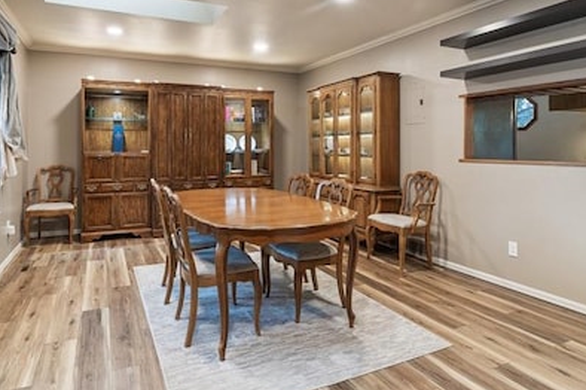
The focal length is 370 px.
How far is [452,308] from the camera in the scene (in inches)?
120

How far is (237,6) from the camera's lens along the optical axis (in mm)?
3295

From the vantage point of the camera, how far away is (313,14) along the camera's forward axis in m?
3.57

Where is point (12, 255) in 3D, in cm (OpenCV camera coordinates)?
(-297, 62, 378)

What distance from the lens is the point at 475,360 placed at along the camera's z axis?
92.5 inches

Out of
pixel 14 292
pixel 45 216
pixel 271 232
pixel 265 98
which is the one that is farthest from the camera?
pixel 265 98

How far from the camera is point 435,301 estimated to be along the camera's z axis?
318cm

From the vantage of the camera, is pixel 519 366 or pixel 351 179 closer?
pixel 519 366

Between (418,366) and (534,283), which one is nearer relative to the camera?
(418,366)

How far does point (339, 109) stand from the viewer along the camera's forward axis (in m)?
4.85

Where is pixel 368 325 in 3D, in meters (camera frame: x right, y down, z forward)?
(0.49, 0.86, 2.72)

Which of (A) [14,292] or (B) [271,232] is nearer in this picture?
(B) [271,232]

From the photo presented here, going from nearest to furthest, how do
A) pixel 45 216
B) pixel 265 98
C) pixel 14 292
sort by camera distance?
pixel 14 292, pixel 45 216, pixel 265 98

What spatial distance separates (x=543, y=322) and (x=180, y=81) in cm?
492

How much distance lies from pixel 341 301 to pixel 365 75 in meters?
2.88

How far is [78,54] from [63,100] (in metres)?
0.67

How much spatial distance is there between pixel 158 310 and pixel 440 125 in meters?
3.17

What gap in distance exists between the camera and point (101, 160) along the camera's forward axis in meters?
4.65

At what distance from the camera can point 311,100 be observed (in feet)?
17.8

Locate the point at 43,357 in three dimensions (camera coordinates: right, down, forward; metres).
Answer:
(-1.43, 0.91, 2.12)

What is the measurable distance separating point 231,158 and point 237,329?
3371 millimetres

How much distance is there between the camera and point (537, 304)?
320 centimetres

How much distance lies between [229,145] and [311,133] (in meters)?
1.25
